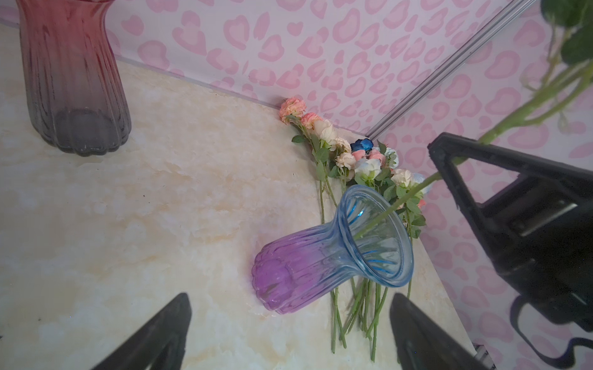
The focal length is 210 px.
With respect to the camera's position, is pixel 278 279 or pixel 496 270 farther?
pixel 278 279

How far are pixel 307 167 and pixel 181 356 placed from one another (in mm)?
503

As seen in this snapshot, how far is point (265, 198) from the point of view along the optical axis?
0.435m

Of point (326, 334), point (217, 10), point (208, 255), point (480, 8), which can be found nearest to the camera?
point (208, 255)

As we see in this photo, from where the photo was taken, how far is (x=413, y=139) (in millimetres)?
807

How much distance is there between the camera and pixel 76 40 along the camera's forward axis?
19.6 centimetres

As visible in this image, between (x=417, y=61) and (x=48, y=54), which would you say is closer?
(x=48, y=54)

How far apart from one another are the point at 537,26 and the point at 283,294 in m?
0.877

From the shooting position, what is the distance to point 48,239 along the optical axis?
23.2 centimetres

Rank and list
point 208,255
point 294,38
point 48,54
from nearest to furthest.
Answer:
point 48,54 → point 208,255 → point 294,38

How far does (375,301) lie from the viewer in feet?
1.517

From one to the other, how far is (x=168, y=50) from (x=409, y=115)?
0.799 meters

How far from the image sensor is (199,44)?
45.2cm

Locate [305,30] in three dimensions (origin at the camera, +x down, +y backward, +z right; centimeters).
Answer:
(-34.1, -49.7, 1.9)

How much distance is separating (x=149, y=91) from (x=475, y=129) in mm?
875

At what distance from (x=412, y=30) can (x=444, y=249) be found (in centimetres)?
62.7

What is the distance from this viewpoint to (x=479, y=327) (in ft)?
2.096

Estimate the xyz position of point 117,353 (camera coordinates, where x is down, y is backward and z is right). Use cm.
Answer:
(4.8, -6.2, -5.4)

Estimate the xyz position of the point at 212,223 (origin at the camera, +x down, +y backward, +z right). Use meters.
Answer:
(0.060, -0.349, -0.141)

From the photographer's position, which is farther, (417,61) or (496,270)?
(417,61)

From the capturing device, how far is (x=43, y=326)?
20.2 centimetres

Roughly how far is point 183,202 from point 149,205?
0.047m

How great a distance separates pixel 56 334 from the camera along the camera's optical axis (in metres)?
0.205
